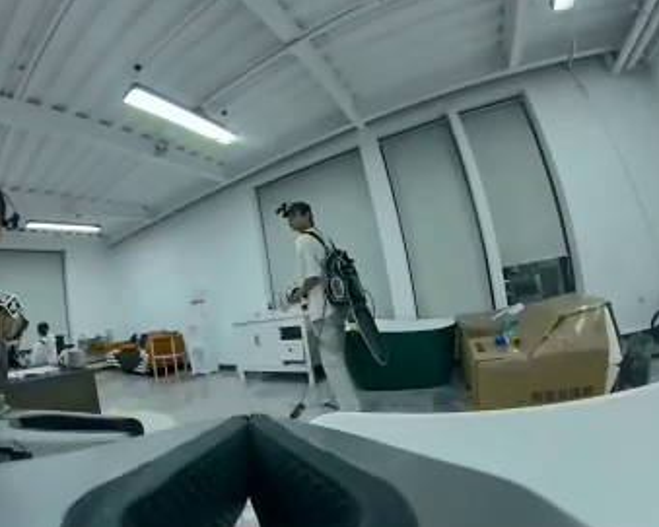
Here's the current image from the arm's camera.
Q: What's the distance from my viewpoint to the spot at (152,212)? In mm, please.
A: Roughly 4479 millimetres.
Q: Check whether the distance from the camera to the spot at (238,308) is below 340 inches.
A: Yep.
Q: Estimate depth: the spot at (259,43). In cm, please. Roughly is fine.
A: Roughly 200 centimetres.
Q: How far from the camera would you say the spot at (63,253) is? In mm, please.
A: Roughly 3934 millimetres.
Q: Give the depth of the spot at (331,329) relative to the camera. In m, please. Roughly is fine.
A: Roughly 1.98 metres.
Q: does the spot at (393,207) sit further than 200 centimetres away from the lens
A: Yep.
